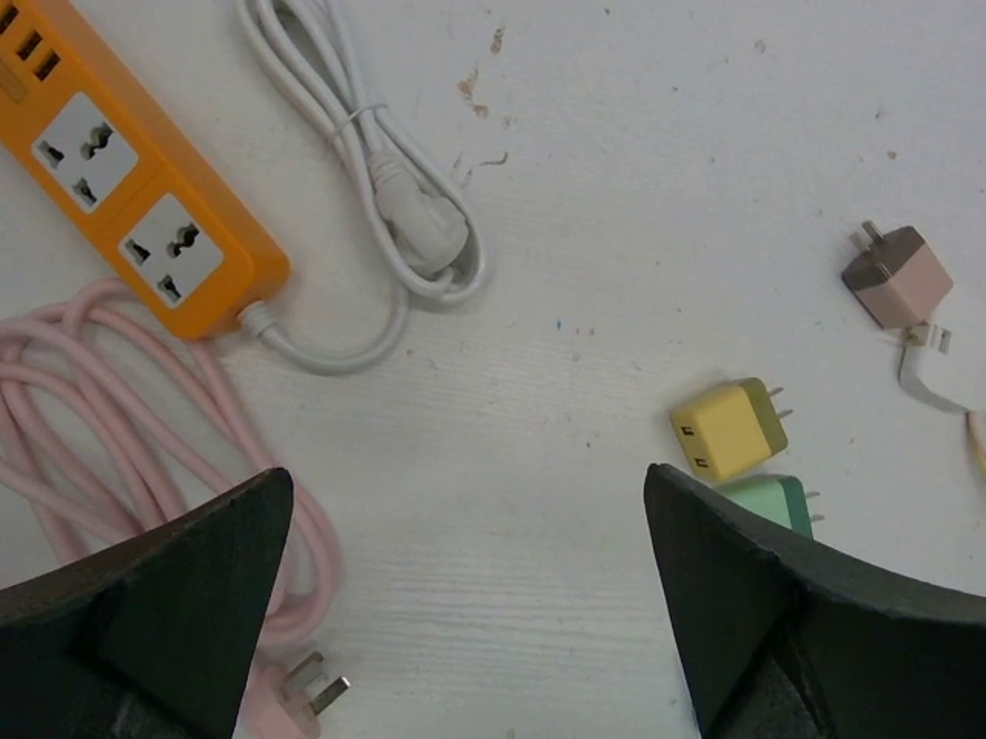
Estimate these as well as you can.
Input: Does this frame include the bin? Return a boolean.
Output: false
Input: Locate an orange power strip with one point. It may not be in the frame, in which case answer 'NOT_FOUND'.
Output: (131, 185)
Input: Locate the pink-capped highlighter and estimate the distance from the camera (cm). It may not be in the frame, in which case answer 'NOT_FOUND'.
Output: NOT_FOUND
